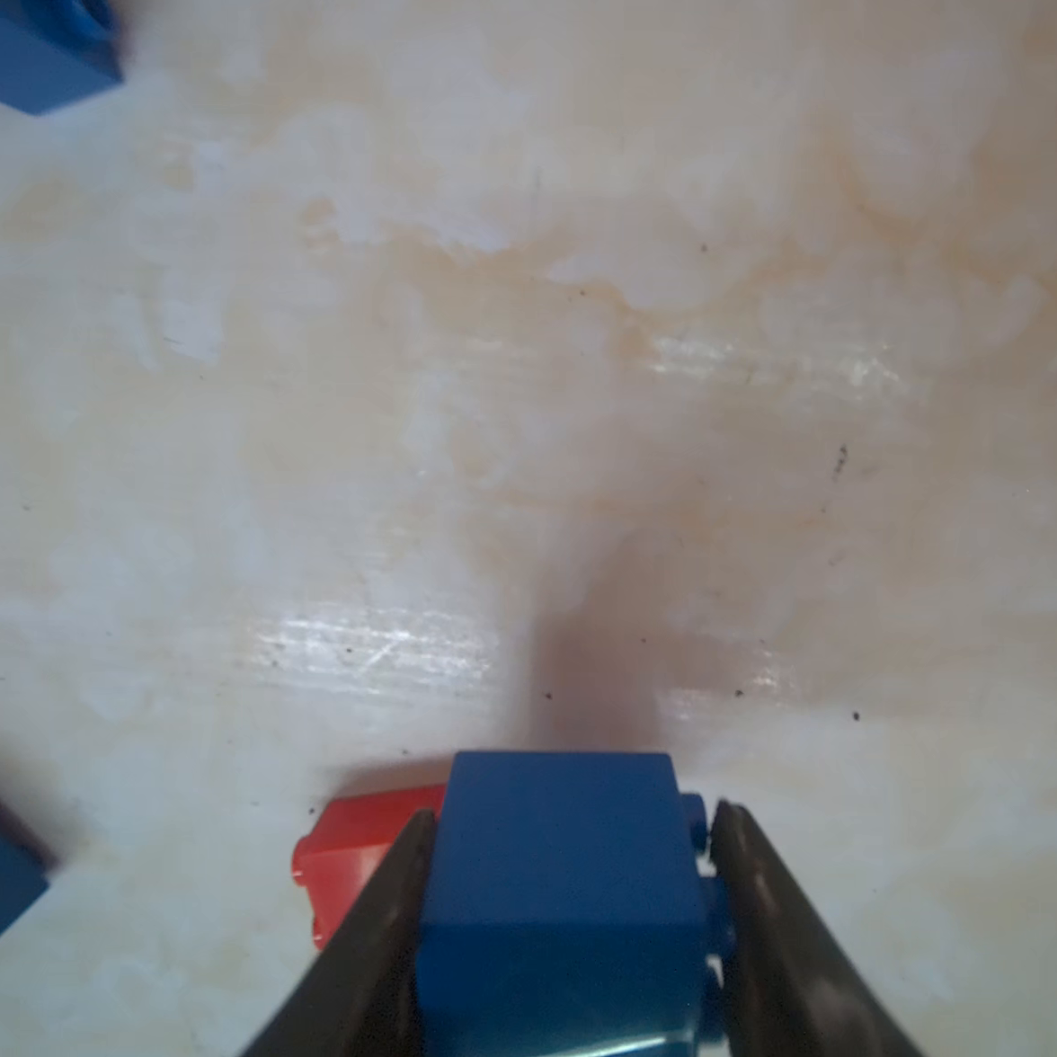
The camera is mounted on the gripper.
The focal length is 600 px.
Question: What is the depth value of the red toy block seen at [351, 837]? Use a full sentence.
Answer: The depth of the red toy block seen at [351, 837] is 12.6 centimetres.

